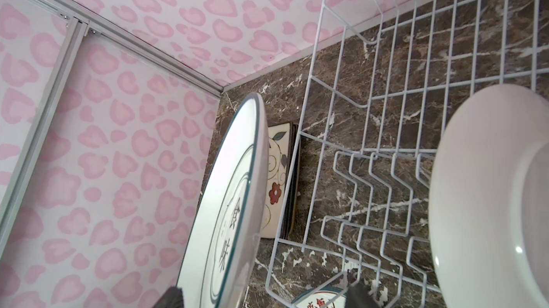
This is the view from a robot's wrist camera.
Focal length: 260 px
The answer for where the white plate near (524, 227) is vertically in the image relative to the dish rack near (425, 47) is down.
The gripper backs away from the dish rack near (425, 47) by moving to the left.
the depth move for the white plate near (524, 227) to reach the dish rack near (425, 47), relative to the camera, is farther
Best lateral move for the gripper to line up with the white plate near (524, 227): right.
